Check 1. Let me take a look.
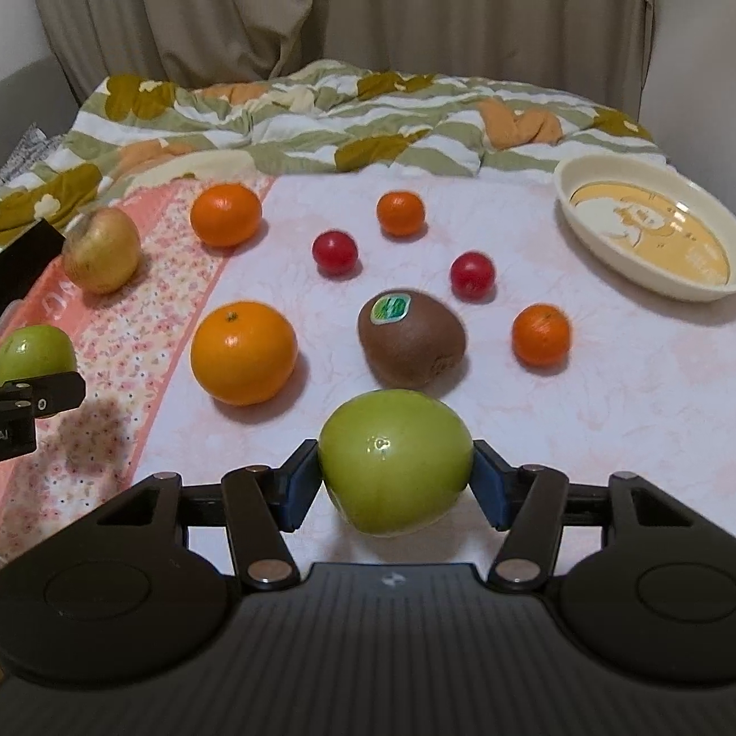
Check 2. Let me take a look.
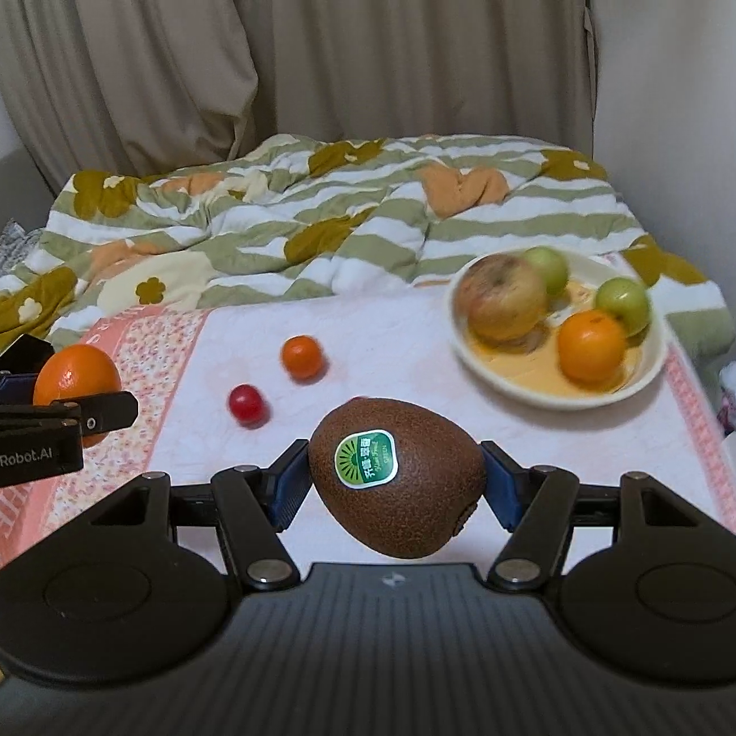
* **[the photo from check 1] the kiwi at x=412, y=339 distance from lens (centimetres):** 20.9
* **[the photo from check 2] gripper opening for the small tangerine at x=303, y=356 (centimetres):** 3.5
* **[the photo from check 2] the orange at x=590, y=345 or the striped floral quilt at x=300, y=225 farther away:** striped floral quilt
